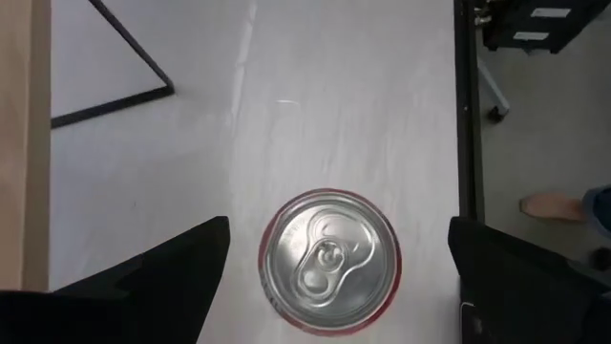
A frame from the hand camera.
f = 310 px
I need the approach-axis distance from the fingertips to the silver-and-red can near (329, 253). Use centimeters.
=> Estimated 11.3cm.
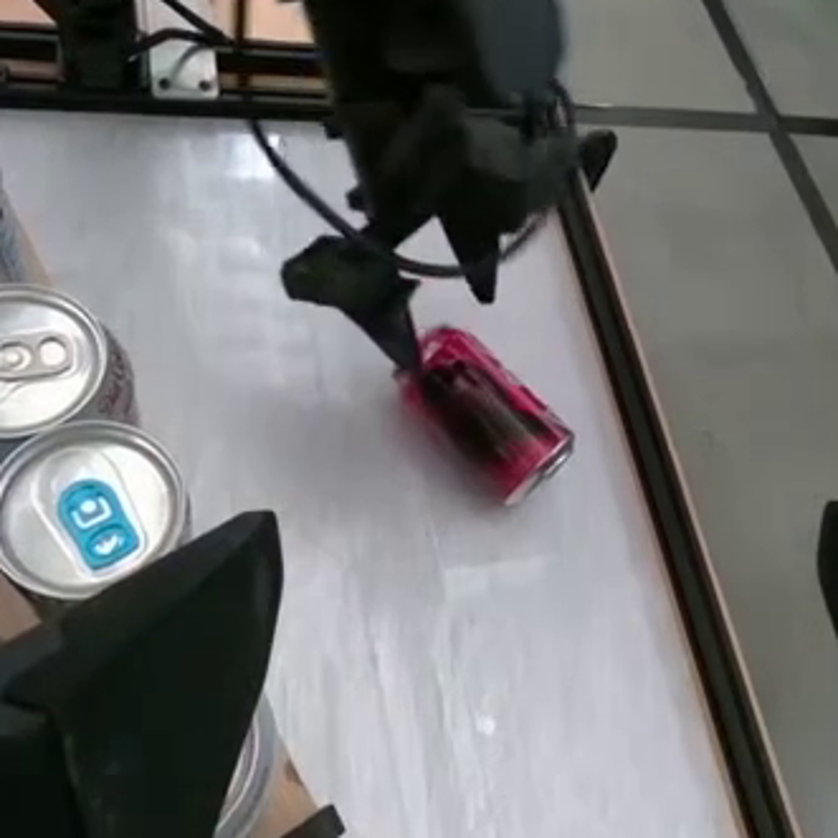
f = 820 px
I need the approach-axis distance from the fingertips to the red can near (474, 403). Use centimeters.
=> Estimated 39.3cm.
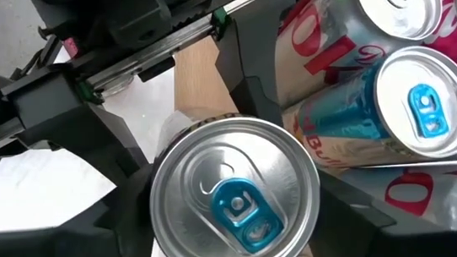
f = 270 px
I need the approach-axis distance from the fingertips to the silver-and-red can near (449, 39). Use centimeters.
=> Estimated 7.2cm.
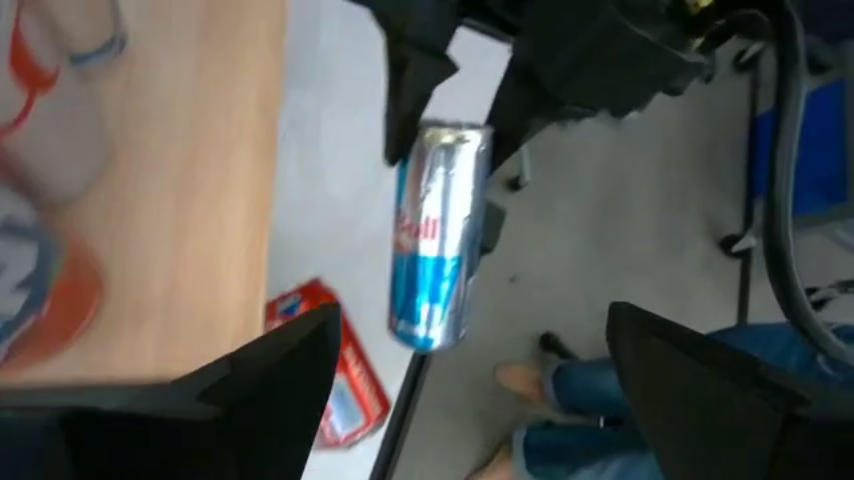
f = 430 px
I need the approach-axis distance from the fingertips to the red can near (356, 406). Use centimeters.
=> Estimated 15.3cm.
